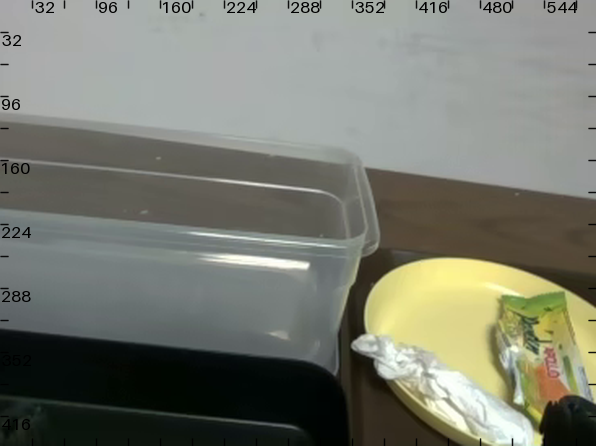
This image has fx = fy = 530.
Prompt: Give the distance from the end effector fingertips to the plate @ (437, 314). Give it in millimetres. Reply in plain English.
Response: It's 306 mm.

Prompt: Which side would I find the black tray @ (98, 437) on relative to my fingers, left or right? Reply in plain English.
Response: I'd say left.

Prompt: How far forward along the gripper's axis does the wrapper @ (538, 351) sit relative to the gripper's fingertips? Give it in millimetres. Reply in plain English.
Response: 215 mm in the pointing direction.

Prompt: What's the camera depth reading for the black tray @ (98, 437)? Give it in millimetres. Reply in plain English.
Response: 271 mm from the camera.

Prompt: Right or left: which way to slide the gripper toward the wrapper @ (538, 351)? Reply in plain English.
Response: Confirmed: right.

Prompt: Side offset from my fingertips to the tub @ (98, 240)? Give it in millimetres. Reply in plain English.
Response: Estimate: 95 mm to the left.

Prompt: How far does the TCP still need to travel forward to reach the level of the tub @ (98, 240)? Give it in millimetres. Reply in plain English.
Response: Roughly 158 mm.

